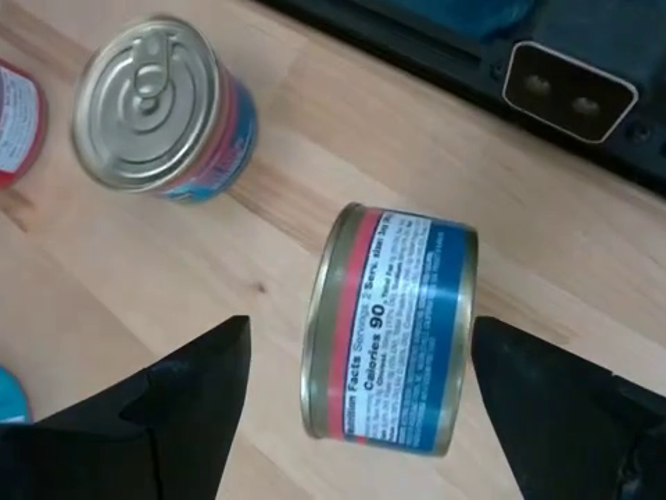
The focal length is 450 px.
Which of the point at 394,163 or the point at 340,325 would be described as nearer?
the point at 340,325

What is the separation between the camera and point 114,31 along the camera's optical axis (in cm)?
27.5

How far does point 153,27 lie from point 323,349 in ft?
0.579

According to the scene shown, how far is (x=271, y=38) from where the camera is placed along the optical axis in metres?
0.238

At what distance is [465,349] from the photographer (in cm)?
12.0

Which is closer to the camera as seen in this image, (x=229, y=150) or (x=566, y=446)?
(x=566, y=446)

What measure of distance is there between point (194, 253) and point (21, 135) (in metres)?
0.142

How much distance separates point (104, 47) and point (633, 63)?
0.720 ft

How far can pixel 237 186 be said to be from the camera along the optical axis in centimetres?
23.5

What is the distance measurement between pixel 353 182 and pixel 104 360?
172mm

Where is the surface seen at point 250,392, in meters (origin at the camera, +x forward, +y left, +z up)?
(0.221, 0.041, -0.071)

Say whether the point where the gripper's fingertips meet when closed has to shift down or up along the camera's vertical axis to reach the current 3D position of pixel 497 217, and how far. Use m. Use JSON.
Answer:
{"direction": "up", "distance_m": 0.034}

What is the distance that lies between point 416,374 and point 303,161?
136 millimetres

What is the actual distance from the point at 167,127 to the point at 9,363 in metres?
0.194

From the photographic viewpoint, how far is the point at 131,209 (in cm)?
25.6

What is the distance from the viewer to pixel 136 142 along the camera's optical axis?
8.08 inches

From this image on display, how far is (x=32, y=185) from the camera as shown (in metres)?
0.284

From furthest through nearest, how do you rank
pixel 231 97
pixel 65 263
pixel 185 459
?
pixel 65 263
pixel 231 97
pixel 185 459

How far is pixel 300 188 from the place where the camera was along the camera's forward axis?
0.224m

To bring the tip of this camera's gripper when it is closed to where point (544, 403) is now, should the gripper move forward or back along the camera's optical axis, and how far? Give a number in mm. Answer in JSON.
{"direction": "back", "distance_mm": 32}

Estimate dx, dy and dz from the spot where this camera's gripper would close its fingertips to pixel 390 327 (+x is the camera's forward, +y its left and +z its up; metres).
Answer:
(0.011, -0.007, -0.001)

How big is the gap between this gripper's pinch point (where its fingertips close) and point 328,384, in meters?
0.025

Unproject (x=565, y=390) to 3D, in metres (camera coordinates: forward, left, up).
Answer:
(0.072, -0.037, -0.023)

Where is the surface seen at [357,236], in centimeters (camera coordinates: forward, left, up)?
(13.0, -0.7, 0.4)

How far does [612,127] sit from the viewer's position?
0.155 meters

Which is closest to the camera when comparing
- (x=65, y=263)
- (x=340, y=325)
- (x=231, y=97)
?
(x=340, y=325)

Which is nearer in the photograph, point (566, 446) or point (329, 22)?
point (566, 446)
